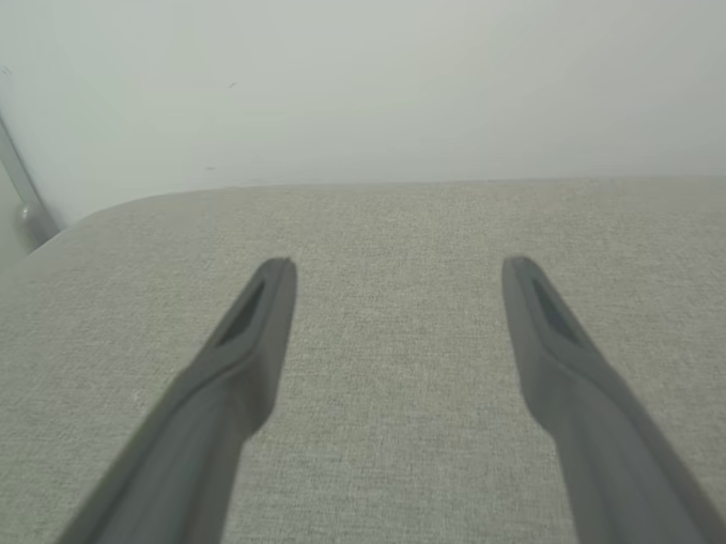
Give the 3D distance separating pixel column 620, row 22 and the pale wall near column 483, row 29. Reply in plain English.
=> roughly 14.6 centimetres
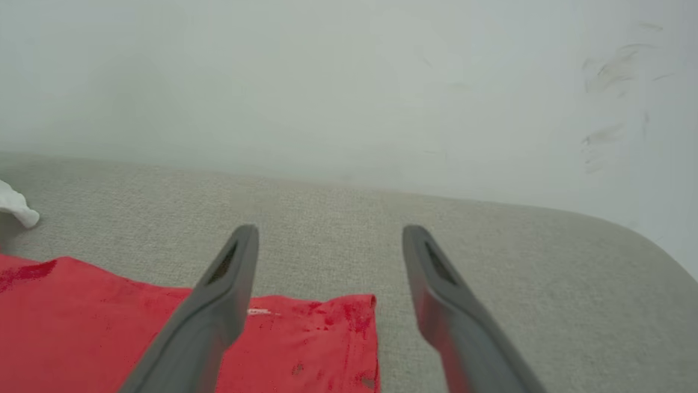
Give the 3D distance separating pixel column 583, row 135 and the plain pale wall near column 328, row 61. Reply in plain English.
=> roughly 36.8 centimetres
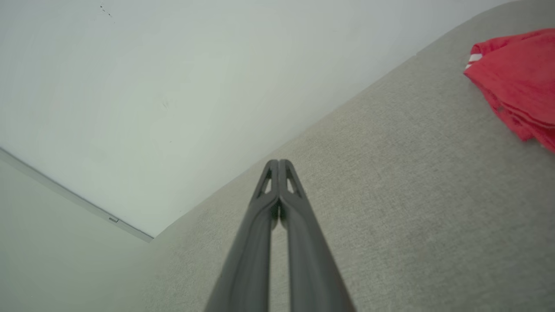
Give the 3D distance separating pixel column 83, row 260 and pixel column 81, row 78. Reply in plain English.
=> roughly 70.2 centimetres
